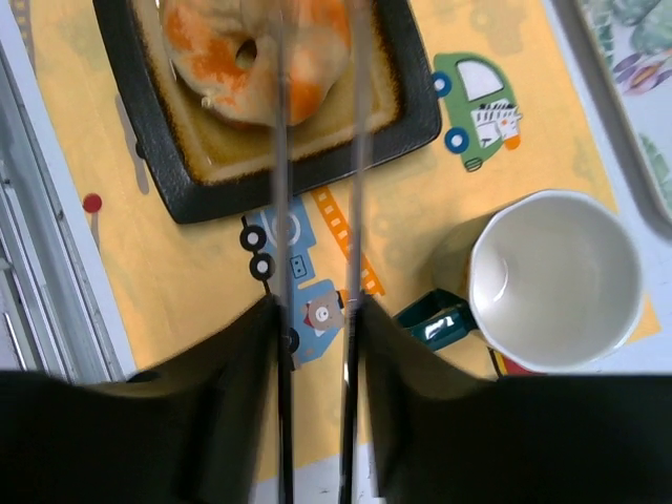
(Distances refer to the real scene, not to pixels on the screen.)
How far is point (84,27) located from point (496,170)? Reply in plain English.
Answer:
roughly 0.314 metres
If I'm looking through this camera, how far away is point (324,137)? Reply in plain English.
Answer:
I'd say 0.286 metres.
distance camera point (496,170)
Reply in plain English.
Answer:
0.298 metres, roughly.
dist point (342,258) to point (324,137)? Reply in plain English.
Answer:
It's about 0.086 metres.
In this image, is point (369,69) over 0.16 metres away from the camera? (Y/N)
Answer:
Y
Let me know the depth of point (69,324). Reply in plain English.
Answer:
It's about 0.291 metres away.
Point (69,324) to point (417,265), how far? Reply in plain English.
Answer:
Straight line: 0.253 metres.
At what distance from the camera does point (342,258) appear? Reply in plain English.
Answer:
Somewhere near 0.295 metres.
